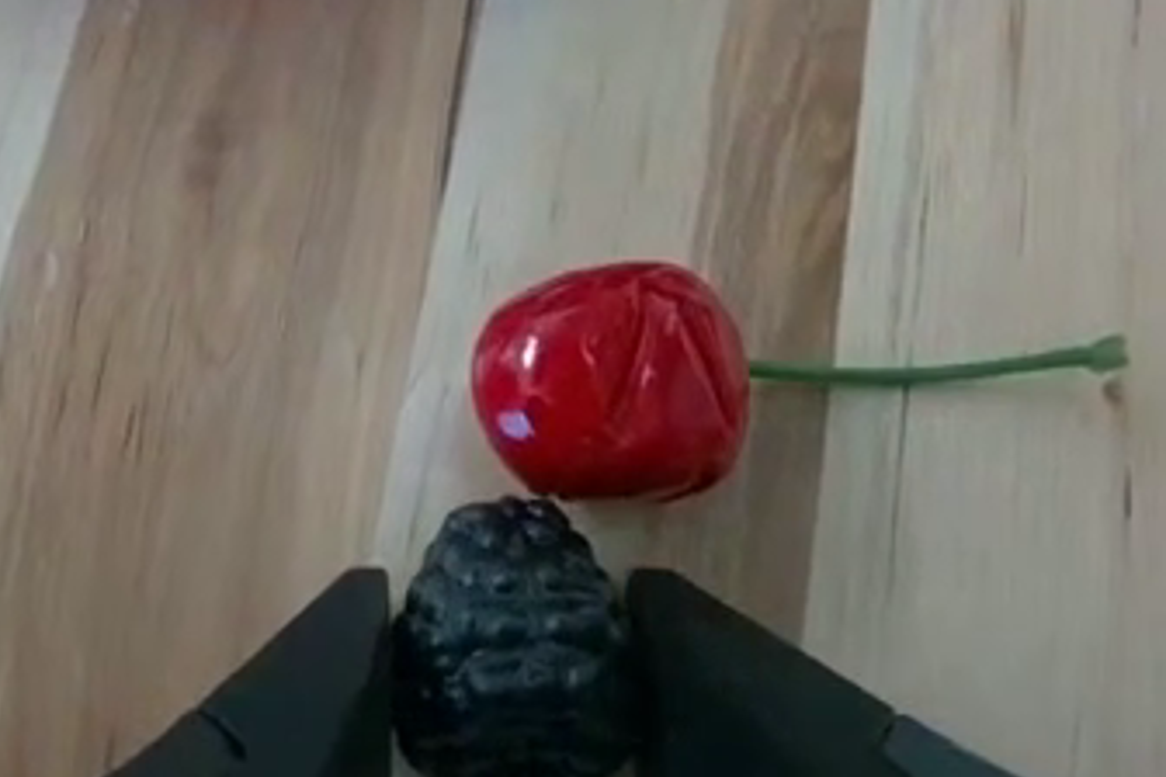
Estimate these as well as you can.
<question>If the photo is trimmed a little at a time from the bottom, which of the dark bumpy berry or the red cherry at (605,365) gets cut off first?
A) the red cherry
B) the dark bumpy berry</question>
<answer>B</answer>
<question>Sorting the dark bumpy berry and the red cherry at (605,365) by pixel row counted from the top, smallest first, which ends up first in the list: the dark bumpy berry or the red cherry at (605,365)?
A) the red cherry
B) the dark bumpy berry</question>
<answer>A</answer>
